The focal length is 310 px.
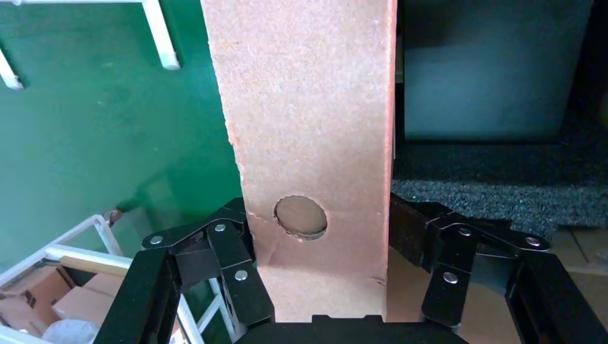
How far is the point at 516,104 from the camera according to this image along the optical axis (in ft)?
1.16

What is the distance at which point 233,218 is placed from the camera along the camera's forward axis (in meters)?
0.13

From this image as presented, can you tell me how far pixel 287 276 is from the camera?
0.14 meters

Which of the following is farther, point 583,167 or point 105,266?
point 105,266

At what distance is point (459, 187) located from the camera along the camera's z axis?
323 mm

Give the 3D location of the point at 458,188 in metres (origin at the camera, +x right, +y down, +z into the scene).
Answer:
(0.160, 0.013, 0.324)

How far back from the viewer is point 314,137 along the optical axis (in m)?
0.11

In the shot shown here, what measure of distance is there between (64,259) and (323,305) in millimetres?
1602

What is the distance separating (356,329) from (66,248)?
1.69 m

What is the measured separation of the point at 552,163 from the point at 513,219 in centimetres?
7.4

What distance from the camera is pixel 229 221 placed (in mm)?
127

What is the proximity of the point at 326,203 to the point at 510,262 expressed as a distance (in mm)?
66

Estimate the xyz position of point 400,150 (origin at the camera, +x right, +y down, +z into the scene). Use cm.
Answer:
(12.0, -3.2, 39.3)

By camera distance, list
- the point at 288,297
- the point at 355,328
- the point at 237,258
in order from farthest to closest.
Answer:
the point at 288,297, the point at 237,258, the point at 355,328

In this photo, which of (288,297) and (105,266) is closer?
(288,297)

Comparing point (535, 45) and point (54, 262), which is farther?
point (54, 262)

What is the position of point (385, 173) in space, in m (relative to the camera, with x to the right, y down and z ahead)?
(0.028, -0.001, 0.110)

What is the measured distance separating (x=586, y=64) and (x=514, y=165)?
143mm

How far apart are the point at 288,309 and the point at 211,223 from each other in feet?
0.19

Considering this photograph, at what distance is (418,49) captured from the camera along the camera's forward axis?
0.35 metres

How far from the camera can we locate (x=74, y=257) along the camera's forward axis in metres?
1.30

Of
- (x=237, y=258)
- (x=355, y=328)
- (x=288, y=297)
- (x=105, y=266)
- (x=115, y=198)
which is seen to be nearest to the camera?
(x=355, y=328)

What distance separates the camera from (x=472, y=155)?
14.17 inches
